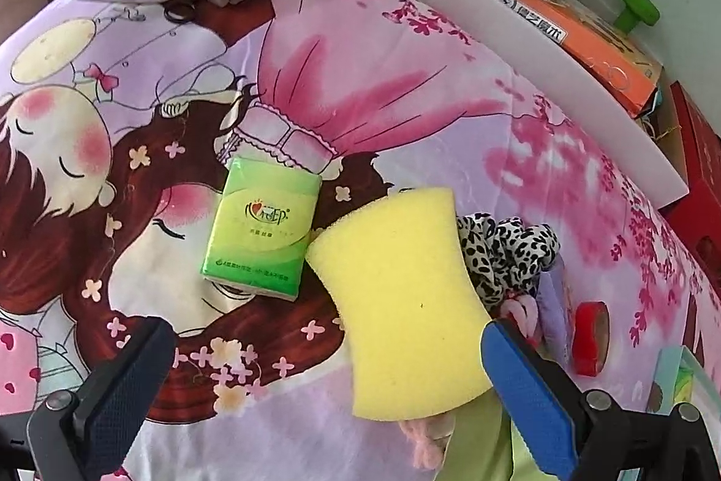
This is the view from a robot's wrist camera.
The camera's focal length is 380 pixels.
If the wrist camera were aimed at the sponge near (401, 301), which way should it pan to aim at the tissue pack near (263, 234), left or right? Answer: left
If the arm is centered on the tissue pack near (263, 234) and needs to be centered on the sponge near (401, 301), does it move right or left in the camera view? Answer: right
